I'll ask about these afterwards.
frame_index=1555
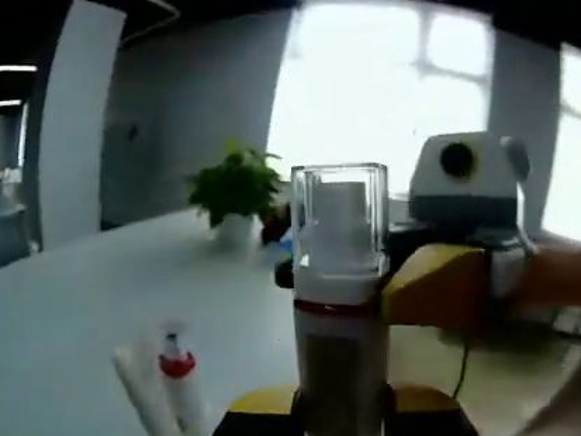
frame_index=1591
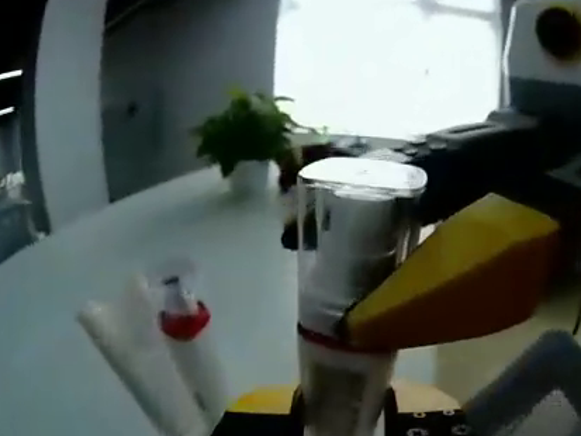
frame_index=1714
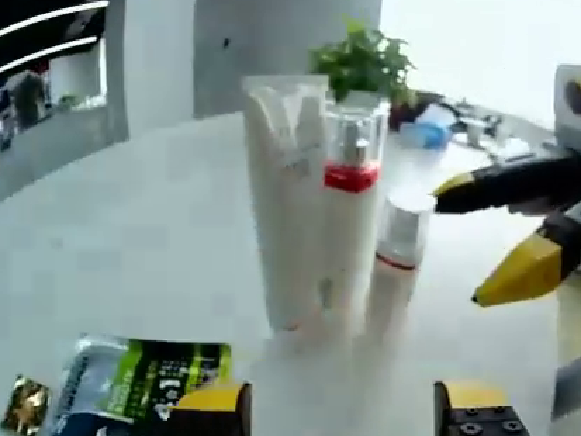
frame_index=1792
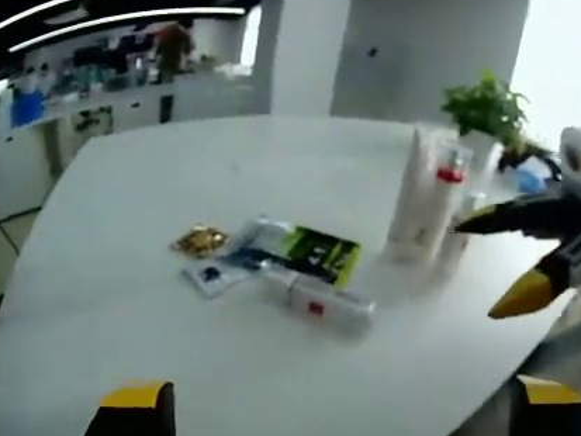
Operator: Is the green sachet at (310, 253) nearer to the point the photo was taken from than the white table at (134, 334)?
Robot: no
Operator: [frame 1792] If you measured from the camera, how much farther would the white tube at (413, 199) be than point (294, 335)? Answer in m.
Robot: Around 0.07 meters, I think.
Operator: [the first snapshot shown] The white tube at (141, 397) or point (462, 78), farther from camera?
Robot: Point (462, 78) lies farther out.
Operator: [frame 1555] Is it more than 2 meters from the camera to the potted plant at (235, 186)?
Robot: no
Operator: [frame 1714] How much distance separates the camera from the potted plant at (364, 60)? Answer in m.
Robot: The potted plant at (364, 60) sits about 0.80 meters away.
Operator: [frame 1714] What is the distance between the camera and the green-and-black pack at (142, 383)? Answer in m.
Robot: That's 0.18 meters.
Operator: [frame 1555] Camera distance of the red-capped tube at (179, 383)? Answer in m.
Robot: The camera is 0.27 meters from the red-capped tube at (179, 383).
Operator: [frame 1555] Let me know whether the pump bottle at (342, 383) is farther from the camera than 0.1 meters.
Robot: no
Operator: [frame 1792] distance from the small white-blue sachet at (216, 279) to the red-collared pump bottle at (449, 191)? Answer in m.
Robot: My estimate is 0.30 meters.
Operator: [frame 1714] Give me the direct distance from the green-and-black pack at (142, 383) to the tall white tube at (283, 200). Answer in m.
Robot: About 0.17 meters apart.
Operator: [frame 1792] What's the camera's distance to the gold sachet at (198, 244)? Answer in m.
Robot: It's roughly 0.38 meters from the lens.
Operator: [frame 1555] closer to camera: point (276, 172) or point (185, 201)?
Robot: Point (276, 172), it seems.
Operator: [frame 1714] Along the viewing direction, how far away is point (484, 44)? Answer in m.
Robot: I'd say 1.49 meters.
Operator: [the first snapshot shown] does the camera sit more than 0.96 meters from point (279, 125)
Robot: yes
